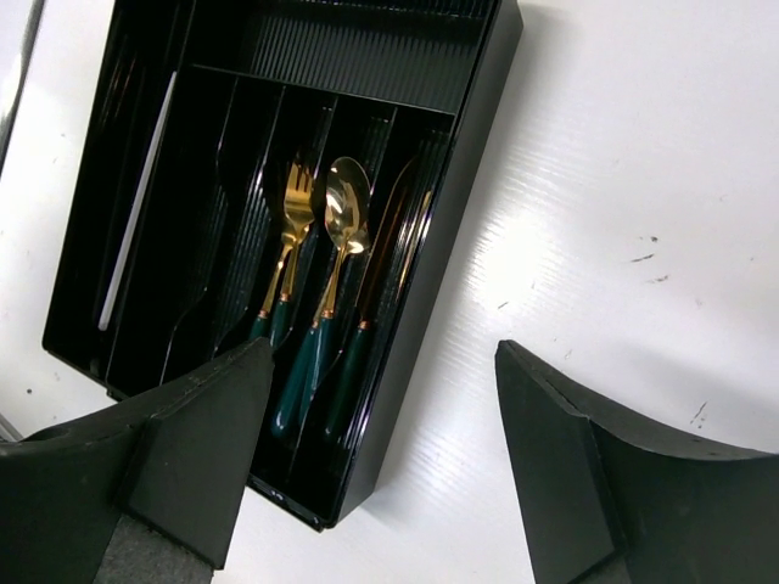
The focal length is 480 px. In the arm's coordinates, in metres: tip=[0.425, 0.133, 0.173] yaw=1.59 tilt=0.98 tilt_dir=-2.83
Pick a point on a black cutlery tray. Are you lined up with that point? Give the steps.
Black cutlery tray: pixel (382, 84)
Spot straight below the gripper: (492, 331)
Gap right in the picture ~ -0.069 m
Gap up in the picture ~ 0.162 m
Picture right, in the arm's axes = (cos(yaw), sin(yaw)) = (cos(1.59), sin(1.59)) = (-0.019, 1.000)
Picture up, in the arm's axes = (-sin(yaw), cos(yaw)) = (-1.000, -0.019)
Move = gap right * picture right + gap up * picture up = -0.069 * (-0.019, 1.000) + 0.162 * (-1.000, -0.019) = (-0.161, -0.072) m
Goal = tip + move = (0.425, 0.133) + (-0.161, -0.072) = (0.264, 0.061) m
Length of the move = sqrt((-0.161)**2 + (-0.072)**2) = 0.176 m
Lined up (within 0.02 m)? 0.176 >= 0.02, so no
